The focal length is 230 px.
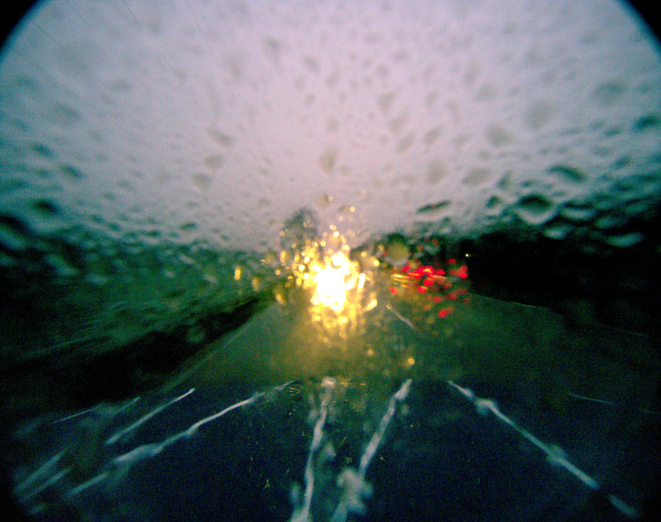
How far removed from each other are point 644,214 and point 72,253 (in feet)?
50.3

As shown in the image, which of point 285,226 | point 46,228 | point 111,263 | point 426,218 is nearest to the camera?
point 46,228

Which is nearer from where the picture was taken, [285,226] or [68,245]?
[68,245]

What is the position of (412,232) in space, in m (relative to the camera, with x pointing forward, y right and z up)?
(35.67, 12.49, 4.85)

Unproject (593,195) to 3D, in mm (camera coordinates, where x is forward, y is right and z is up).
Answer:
(8907, 10035, 2624)

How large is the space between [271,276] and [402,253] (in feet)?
102

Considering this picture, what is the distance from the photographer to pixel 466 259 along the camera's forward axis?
722 inches

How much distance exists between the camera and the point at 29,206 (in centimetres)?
363

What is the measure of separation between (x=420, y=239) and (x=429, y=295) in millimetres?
29472

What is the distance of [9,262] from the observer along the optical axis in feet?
12.8

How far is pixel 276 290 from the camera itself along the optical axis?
13.8 meters

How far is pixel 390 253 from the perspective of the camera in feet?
135

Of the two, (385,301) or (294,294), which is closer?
(385,301)

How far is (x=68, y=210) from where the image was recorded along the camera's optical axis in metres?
4.13

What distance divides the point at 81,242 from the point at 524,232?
18850 mm

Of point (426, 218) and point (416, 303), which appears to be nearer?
point (416, 303)

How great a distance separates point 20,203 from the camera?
4.04 m

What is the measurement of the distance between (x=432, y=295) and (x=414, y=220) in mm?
29750

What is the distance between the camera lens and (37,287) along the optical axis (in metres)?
3.69

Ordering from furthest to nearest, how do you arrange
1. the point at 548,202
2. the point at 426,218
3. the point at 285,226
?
the point at 285,226
the point at 426,218
the point at 548,202

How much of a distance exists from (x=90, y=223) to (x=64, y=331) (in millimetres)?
2191

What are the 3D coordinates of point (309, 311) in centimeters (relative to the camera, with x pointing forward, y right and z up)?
(782, -73, -160)

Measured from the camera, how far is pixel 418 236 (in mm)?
34766
